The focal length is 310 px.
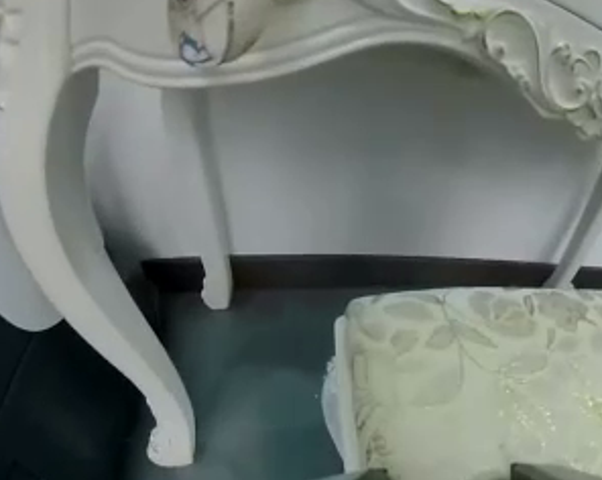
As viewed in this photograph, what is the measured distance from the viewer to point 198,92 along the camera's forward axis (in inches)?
21.82

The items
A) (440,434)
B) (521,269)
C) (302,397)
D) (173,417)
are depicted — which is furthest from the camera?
(521,269)

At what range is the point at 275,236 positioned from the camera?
739 millimetres

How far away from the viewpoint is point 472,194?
24.96 inches

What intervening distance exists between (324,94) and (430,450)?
23.36 inches

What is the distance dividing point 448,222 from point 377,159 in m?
0.232

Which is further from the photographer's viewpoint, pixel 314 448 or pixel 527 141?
pixel 527 141

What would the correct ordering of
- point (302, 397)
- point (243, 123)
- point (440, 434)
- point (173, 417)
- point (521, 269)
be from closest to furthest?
point (440, 434) < point (173, 417) < point (302, 397) < point (243, 123) < point (521, 269)

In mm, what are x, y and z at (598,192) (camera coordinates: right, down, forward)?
(676, -167, 513)

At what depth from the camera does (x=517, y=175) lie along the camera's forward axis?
0.594m

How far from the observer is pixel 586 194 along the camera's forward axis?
574mm

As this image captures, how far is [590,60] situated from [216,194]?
0.628m

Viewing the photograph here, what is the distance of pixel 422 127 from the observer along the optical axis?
58.0cm

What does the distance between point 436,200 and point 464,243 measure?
5.97 inches

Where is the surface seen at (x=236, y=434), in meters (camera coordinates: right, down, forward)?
(-0.134, 0.317, 0.491)

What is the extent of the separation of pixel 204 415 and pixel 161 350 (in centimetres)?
20.8

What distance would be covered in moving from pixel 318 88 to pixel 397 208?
0.294 m

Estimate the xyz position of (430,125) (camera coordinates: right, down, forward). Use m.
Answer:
(0.233, -0.237, 0.574)

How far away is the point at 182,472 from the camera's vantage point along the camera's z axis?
441 mm

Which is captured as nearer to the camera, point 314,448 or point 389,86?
point 314,448

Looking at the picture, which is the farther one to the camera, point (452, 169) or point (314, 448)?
point (452, 169)

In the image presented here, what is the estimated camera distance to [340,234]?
72.6 centimetres

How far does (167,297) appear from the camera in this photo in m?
0.795
